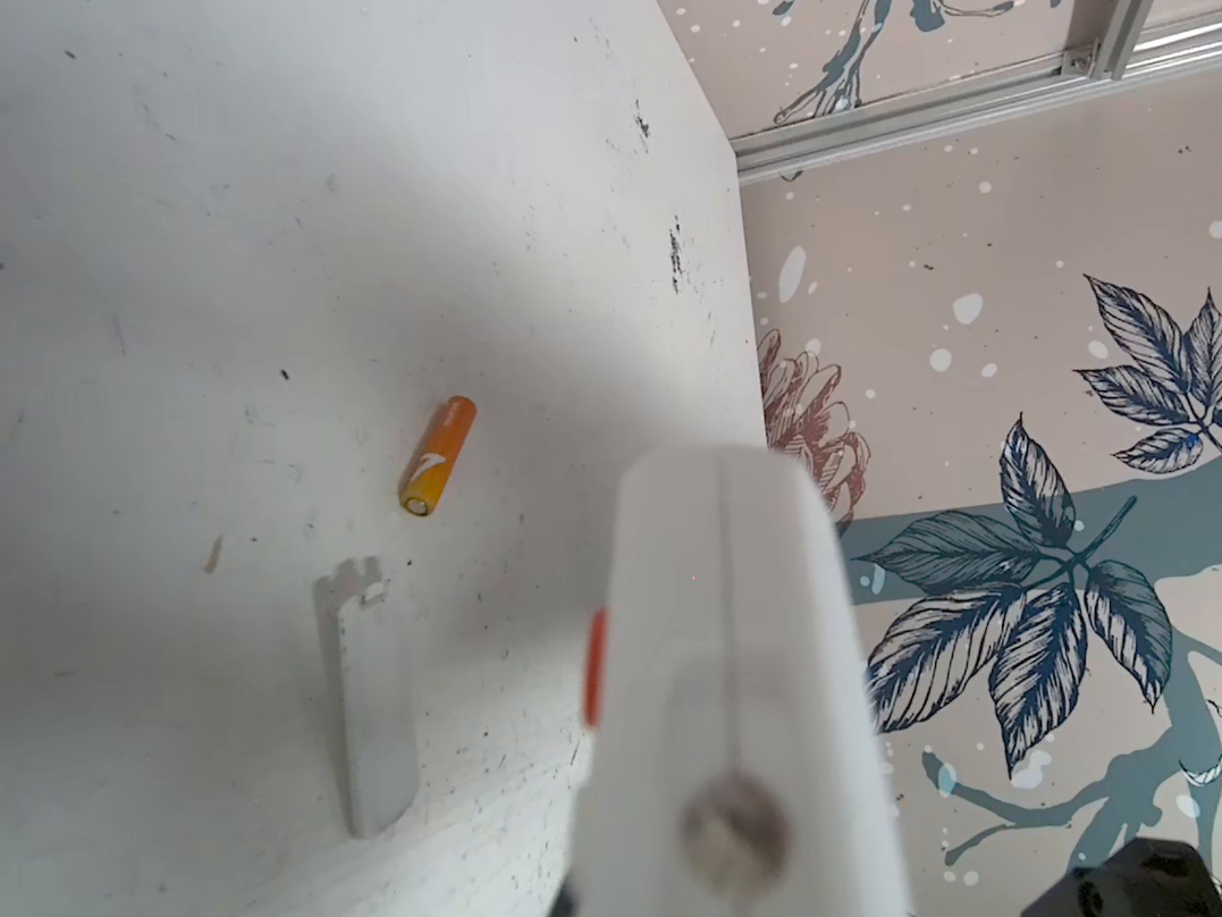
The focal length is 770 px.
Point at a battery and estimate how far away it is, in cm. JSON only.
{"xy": [453, 421], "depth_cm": 25.6}
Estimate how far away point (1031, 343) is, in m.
0.816
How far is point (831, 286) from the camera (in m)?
0.898
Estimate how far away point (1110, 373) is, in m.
0.787
